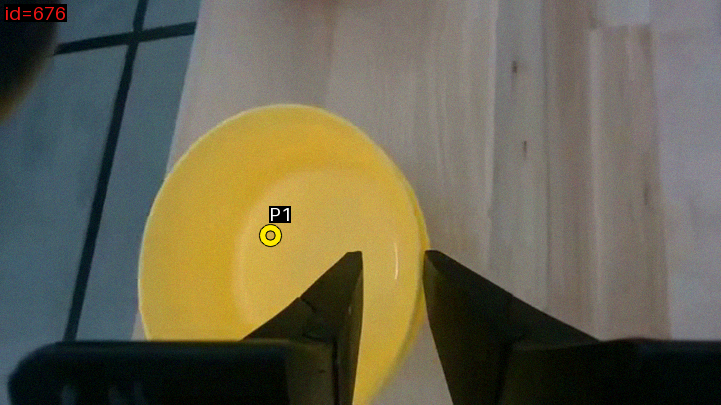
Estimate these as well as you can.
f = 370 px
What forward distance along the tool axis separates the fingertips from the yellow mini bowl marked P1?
5.9 cm

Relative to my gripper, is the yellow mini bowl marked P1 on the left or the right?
left

